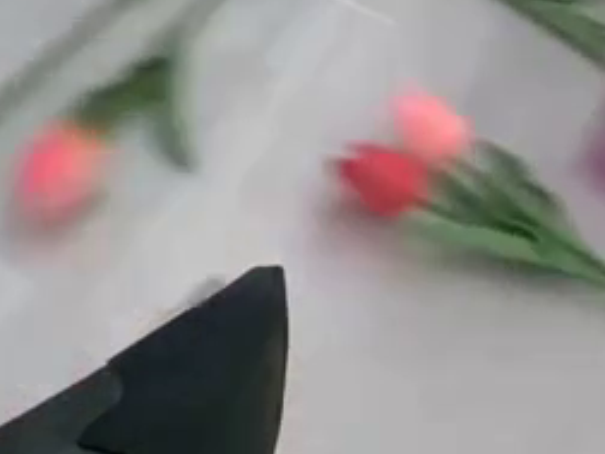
If the red tulip at (382, 171) were shoved straight toward the pink tulip at (68, 152), which way would it slide in the camera's view, left or right? Left
In a swap of the red tulip at (382, 171) and the pink tulip at (68, 152), is the pink tulip at (68, 152)'s trip across the image toward the left or right? Right
